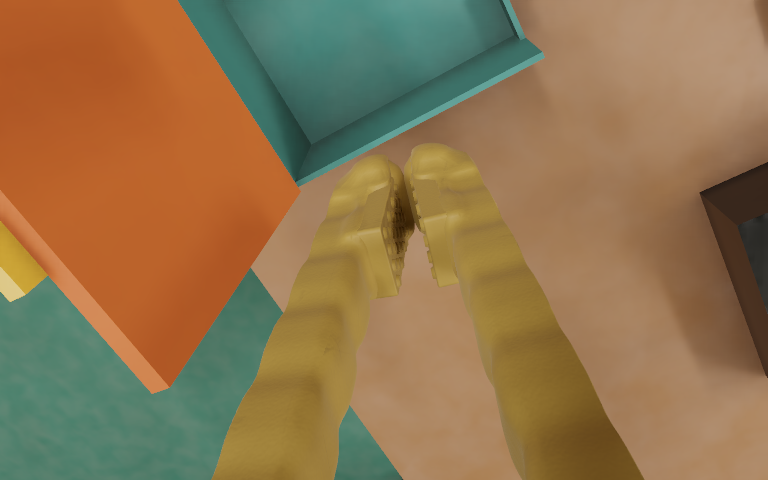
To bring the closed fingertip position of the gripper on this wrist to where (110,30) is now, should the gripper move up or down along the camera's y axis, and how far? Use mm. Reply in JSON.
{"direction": "up", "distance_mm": 67}

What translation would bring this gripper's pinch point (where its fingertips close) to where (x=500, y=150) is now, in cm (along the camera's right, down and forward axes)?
(6.4, -4.3, 21.4)

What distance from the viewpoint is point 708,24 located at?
352mm

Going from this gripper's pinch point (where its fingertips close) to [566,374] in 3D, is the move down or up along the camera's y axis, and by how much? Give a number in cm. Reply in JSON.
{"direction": "down", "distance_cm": 3.0}

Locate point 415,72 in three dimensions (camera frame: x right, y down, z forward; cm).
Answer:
(1.8, -9.7, 36.4)

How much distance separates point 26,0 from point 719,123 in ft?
1.179

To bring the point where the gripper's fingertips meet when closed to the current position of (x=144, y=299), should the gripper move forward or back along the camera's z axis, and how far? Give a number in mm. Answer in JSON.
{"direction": "forward", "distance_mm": 33}

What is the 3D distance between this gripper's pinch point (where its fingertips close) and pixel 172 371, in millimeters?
100

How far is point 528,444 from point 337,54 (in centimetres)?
31.6

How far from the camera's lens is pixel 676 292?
0.427m

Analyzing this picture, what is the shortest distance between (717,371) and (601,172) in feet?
0.601

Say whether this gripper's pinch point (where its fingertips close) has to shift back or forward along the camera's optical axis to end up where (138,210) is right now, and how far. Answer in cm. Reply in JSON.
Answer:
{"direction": "forward", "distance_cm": 4.5}

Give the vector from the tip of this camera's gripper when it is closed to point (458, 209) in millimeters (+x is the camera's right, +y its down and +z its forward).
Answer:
(9, 6, -37)

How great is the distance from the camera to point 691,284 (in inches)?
16.68

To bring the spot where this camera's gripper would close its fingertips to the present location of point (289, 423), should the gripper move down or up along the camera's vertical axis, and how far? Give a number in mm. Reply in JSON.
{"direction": "down", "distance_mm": 38}

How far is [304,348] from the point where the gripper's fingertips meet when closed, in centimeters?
7.7

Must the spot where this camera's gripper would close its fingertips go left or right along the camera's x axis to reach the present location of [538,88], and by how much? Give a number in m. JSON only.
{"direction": "right", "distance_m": 0.084}

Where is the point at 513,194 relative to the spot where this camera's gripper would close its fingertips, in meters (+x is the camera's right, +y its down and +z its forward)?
(0.075, -0.017, 0.226)

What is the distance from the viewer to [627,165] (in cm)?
38.9

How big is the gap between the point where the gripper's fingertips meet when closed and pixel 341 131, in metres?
0.208
